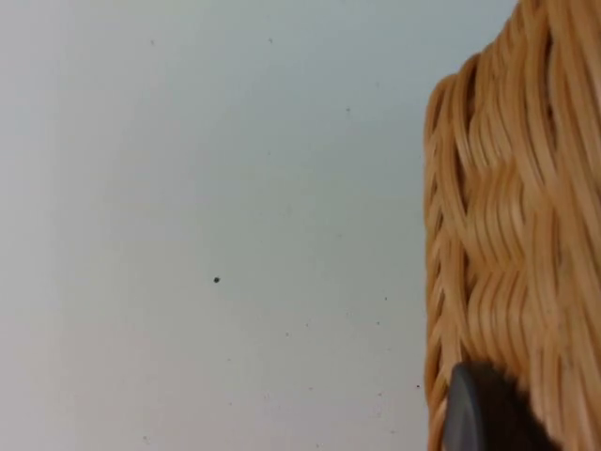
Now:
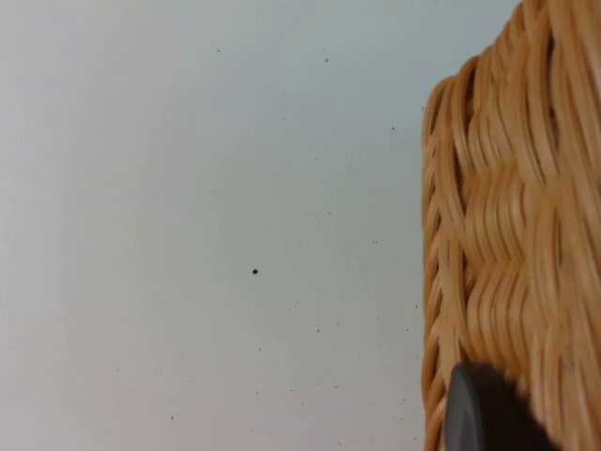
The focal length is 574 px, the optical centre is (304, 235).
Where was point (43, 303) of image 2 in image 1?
[5, 328]
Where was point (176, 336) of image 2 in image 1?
[147, 348]
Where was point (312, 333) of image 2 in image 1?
[289, 330]
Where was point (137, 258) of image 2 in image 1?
[99, 271]
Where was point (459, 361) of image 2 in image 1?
on the gripper
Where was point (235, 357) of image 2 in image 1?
[211, 363]
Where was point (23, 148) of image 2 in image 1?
out of view
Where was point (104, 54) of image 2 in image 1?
[44, 51]
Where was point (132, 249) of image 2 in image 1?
[94, 261]
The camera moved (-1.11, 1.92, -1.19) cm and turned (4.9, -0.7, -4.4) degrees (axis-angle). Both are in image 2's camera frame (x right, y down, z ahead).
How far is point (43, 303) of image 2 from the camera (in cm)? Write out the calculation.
In image 1: (5, 328)
Lens distortion: small
Corrected for the turn = (5, 328) rotated by (-4.9, 0.7, 4.4) degrees = (1, 355)
Shift in y = 355 - 303 = 52 px
Pixels from centre = 355 - 235 = 120 px
Depth = (focal length * move down - pixels from centre * move ahead) / shift = (574 * 1.92 - 120 * (-1.19)) / 52 = (1102.08 - (-142.8)) / 52 = 1244.88 / 52 = 23.9 cm
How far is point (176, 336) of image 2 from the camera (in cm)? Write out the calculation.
In image 1: (147, 348)
Lens distortion: small
Corrected for the turn = (147, 348) rotated by (-4.9, 0.7, 4.4) degrees = (141, 387)
Shift in y = 387 - 336 = 51 px
Pixels from centre = 387 - 235 = 152 px
Depth = (focal length * move down - pixels from centre * move ahead) / shift = (574 * 1.92 - 152 * (-1.19)) / 51 = (1102.08 - (-180.88)) / 51 = 1282.96 / 51 = 25.2 cm
